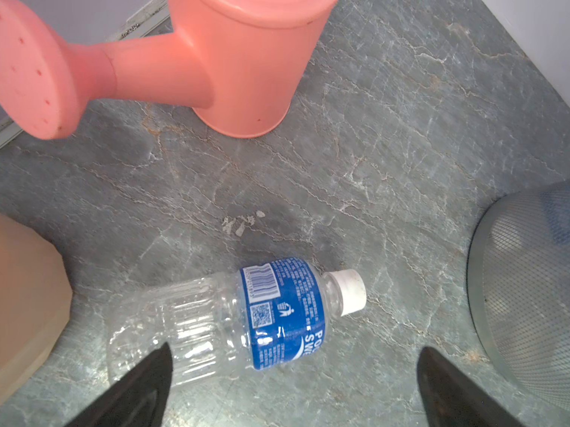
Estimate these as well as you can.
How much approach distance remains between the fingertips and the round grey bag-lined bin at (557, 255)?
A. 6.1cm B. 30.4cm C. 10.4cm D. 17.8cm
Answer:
C. 10.4cm
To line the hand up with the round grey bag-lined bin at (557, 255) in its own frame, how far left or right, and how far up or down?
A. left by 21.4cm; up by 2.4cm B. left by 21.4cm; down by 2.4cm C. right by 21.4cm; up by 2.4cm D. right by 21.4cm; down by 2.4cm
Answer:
D. right by 21.4cm; down by 2.4cm
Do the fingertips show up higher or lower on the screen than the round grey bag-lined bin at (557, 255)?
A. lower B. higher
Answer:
A. lower
